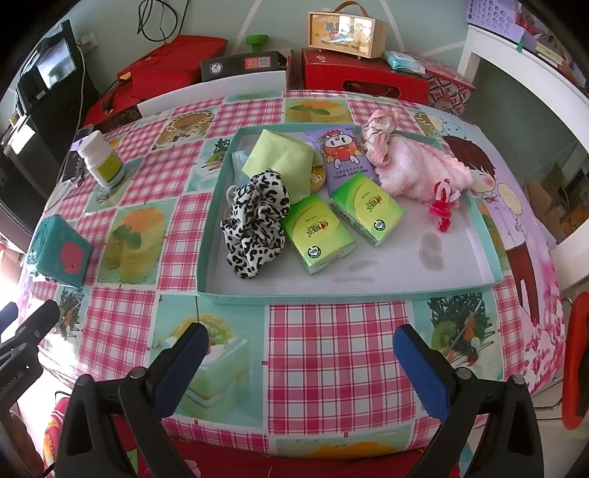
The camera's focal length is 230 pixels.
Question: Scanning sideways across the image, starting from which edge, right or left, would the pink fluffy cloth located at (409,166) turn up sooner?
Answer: Right.

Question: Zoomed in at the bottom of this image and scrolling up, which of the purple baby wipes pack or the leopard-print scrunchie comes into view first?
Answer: The leopard-print scrunchie.

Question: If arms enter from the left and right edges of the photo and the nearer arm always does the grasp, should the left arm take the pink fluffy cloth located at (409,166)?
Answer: No.

